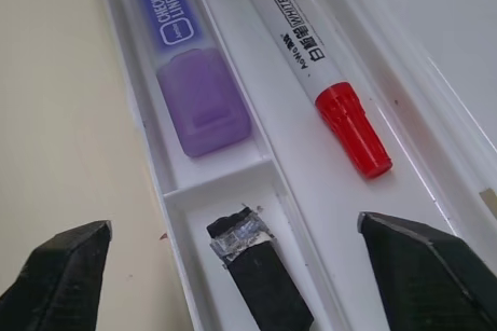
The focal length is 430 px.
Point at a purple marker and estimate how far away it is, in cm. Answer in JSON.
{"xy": [207, 110], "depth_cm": 15.1}
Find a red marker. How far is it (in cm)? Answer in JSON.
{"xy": [336, 100], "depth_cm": 14.6}
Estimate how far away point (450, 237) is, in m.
0.078
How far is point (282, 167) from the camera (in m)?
0.149
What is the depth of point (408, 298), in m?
0.080
